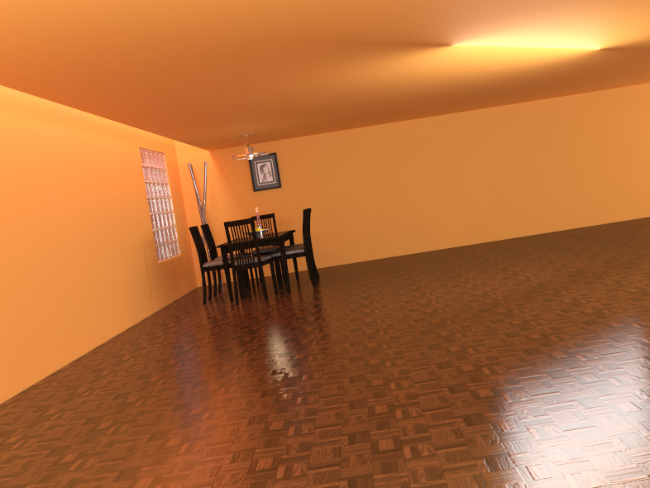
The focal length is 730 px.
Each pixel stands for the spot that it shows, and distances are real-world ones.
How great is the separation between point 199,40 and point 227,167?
598 centimetres

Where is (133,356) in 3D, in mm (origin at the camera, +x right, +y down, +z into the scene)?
(-1309, 771, 5128)

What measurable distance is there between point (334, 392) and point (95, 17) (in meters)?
1.87

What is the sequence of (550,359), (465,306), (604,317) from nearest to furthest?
(550,359) < (604,317) < (465,306)

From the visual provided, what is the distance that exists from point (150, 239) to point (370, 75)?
3460 mm

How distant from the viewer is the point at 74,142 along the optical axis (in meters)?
6.01

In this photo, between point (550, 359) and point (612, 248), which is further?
point (612, 248)

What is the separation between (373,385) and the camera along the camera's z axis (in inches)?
131

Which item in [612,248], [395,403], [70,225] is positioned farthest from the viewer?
[612,248]

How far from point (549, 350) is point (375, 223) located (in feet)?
20.0

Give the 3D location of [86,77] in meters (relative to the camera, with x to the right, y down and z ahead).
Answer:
(-1.29, -0.90, 4.00)

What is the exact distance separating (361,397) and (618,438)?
3.93 feet

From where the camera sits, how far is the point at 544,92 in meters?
8.40

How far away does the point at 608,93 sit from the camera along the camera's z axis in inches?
364

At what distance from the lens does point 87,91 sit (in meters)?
4.39

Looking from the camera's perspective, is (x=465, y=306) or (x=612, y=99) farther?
(x=612, y=99)

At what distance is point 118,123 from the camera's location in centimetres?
725

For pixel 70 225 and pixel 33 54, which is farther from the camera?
pixel 70 225

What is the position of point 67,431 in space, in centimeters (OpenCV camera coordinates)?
(-117, 85, 343)

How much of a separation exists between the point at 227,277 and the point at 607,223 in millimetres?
5047

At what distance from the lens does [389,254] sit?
9.48 meters

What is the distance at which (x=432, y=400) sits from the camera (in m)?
2.95

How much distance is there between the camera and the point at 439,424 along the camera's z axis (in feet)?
8.68
